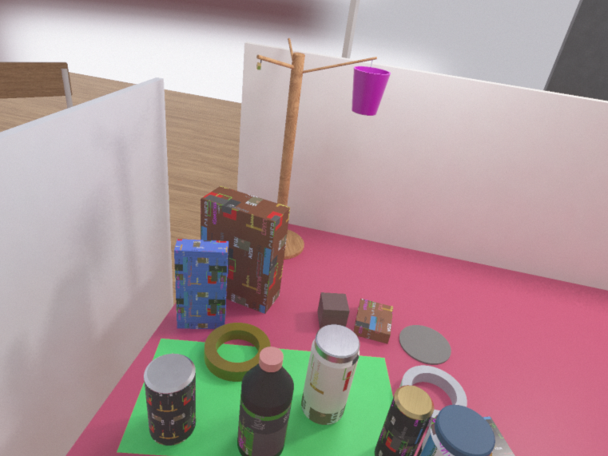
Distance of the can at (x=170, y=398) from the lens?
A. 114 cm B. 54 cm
B.

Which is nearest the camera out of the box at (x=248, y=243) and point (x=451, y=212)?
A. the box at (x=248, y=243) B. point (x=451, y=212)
A.

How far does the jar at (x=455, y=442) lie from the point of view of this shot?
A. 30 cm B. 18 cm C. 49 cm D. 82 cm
C.

